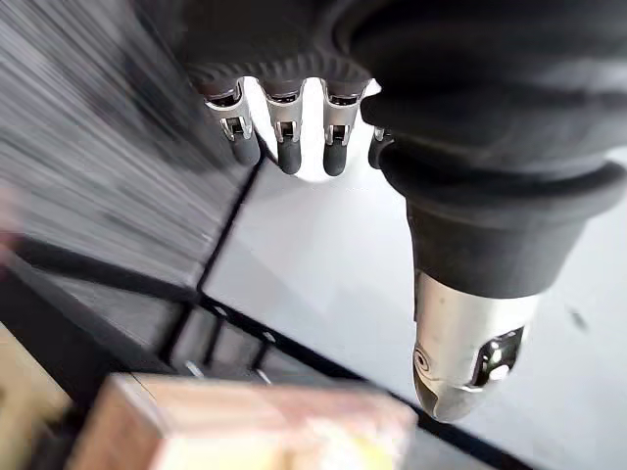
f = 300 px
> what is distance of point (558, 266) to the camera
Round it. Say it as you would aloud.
Seven centimetres.
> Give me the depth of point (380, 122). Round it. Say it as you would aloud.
Seven centimetres.
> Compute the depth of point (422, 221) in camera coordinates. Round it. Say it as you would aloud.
Eight centimetres.
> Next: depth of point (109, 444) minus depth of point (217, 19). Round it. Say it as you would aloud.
Five centimetres.
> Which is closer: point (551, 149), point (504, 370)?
Point (551, 149).
